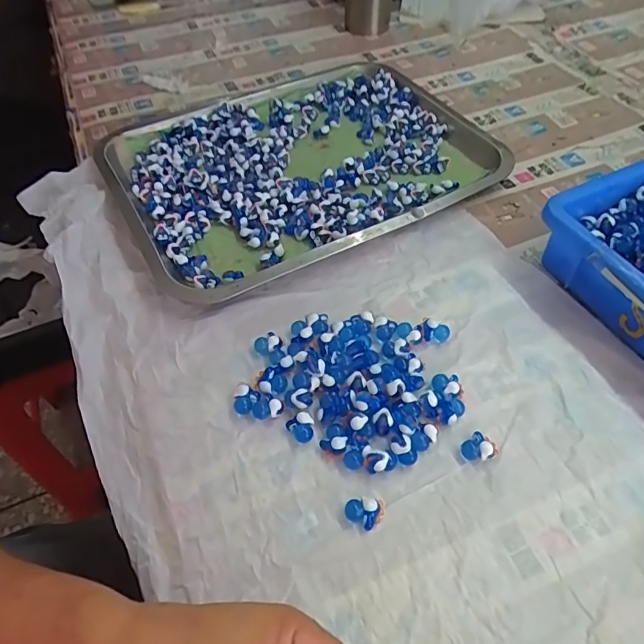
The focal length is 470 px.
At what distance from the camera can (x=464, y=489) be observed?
0.283m

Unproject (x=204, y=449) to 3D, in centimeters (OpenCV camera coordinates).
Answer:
(-7.5, 8.2, 29.9)

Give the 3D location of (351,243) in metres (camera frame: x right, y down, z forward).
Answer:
(0.025, -0.065, 0.388)

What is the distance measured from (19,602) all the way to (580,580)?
0.282m

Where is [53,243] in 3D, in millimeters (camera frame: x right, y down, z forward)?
(-230, -67, 401)

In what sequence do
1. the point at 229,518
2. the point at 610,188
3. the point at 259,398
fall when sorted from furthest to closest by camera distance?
the point at 610,188, the point at 259,398, the point at 229,518

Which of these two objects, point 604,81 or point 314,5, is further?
point 314,5

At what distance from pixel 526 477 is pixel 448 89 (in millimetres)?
466

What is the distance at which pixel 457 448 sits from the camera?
0.299 m

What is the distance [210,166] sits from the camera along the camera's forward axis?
0.460 metres

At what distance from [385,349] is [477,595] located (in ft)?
0.517

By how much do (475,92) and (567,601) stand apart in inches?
20.74

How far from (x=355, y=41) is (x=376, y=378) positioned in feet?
1.832

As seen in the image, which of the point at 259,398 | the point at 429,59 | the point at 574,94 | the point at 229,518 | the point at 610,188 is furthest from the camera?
the point at 429,59

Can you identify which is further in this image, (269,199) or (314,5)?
(314,5)

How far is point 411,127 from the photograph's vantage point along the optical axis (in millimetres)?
497

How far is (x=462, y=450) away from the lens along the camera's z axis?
0.961 ft

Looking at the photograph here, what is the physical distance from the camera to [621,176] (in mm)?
371

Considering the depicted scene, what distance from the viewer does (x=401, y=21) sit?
0.663 m

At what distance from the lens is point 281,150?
18.91 inches

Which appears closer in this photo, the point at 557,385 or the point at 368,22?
the point at 557,385

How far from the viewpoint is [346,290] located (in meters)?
0.375

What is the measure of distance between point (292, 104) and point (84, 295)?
31.2 cm
